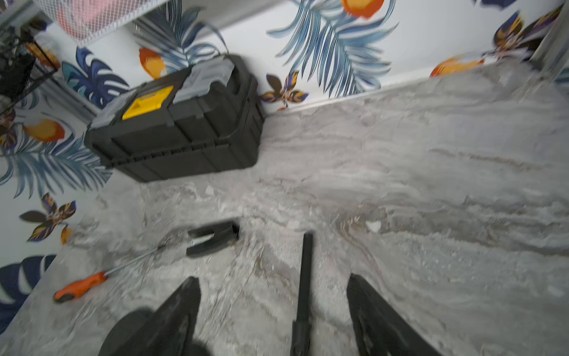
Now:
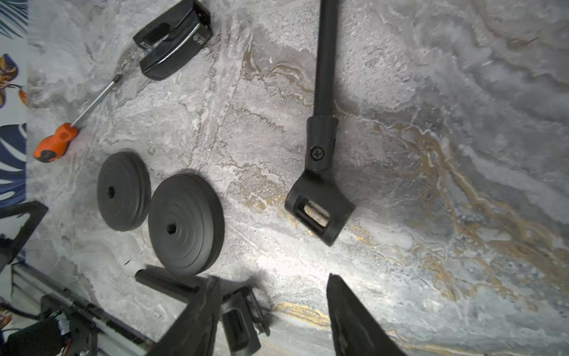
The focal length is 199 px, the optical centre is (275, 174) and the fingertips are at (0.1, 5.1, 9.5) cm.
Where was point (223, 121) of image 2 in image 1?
[234, 302]
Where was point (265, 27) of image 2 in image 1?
[272, 246]
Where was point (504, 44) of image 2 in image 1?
[393, 296]
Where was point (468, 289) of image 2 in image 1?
out of view
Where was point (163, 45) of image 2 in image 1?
[207, 241]
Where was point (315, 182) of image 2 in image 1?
out of view
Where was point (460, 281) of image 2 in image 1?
out of view
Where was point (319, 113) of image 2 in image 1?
[300, 319]
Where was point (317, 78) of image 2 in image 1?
[300, 290]
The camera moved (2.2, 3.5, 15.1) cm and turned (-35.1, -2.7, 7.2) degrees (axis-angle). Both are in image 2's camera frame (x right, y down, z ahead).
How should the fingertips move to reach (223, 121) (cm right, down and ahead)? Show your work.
Match in image 1: (234, 302)
Lens distortion: small, but non-square pixels can throw off triangulation
Depth ≈ 22.9 cm
Right of the camera ≈ -6.0 cm
Down from the camera ≈ -5.7 cm
From the fingertips = (right, down, depth) - fingertips = (-6.0, -5.7, 22.9) - (0.1, 5.1, 9.5) = (-6.1, -10.8, 13.4) cm
Between the fingers? no
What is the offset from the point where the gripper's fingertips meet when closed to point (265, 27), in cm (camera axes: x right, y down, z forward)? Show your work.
Match in image 1: (272, 246)
Lens distortion: small, but non-square pixels can throw off triangulation
Depth ≈ 20.6 cm
Right of the camera ≈ -1.0 cm
Down from the camera ≈ -14.2 cm
From the fingertips = (right, down, depth) - fingertips = (-1.0, -14.2, 20.6) - (0.1, 5.1, 9.5) = (-1.1, -19.3, 11.1) cm
Between the fingers? no
